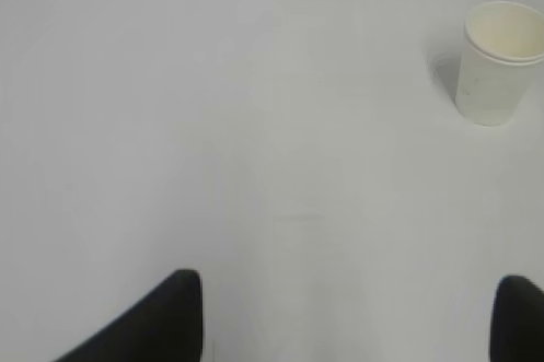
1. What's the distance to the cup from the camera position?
454 mm
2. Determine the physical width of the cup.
59 mm
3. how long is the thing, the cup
103 mm
